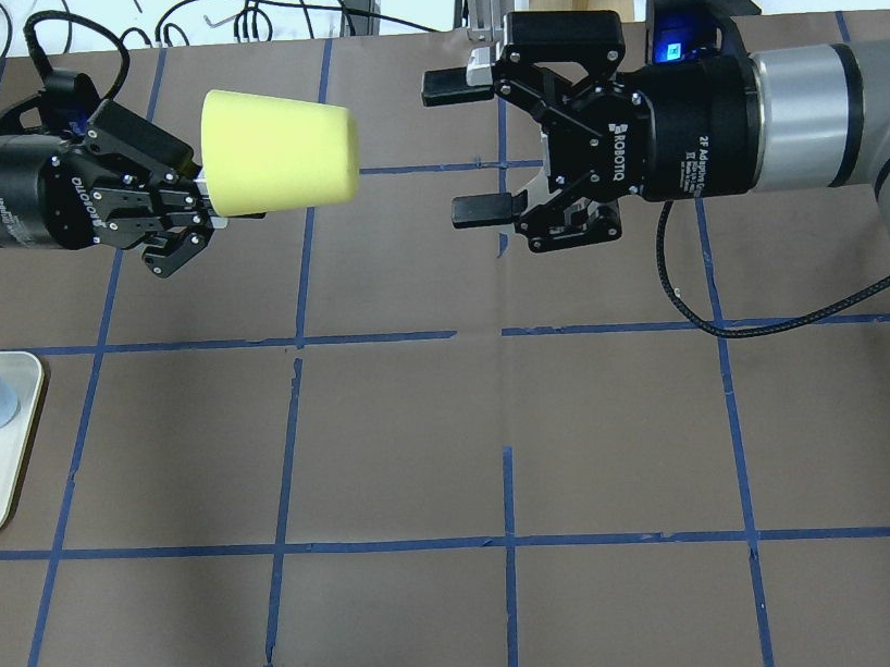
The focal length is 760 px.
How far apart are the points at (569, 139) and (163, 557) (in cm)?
64.3
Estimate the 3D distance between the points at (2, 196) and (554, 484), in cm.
55.4
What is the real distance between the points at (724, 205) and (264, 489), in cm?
63.8
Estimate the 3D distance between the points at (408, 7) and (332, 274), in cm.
54.1
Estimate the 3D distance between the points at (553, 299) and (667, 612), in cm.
36.4
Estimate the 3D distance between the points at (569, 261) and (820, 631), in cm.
47.5
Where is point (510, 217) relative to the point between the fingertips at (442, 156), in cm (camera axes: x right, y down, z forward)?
4.1, 3.1, 2.5
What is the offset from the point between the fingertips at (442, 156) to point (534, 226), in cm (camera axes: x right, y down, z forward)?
5.6, 3.7, 2.8
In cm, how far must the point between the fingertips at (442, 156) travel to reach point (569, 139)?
7.8
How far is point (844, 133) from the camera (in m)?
0.384
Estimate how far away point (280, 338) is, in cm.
89.7
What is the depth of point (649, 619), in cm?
74.6
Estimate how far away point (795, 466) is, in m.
0.803
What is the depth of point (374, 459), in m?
0.830
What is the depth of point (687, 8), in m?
0.437
